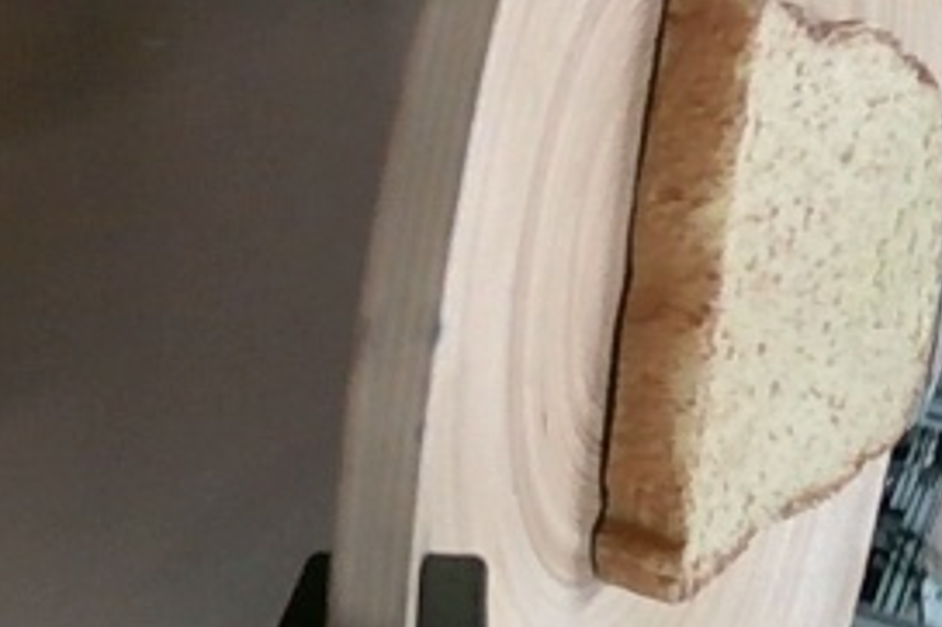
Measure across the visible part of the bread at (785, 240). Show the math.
True size: about 10.7 cm
Endpoints: (745, 549), (815, 20)
Apparent size = sqrt((815 - 745)^2 + (549 - 20)^2) = 534 px
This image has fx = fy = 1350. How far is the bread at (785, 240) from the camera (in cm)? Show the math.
Depth = focal length * true size / apparent size = 1350 * 10.7 / 534 = 27.1 cm
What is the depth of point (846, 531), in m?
0.358
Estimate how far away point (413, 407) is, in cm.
12.3
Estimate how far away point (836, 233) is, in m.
0.289
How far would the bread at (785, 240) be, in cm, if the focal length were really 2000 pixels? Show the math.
Depth = focal length * true size / apparent size = 2000 * 10.7 / 534 = 40.1 cm
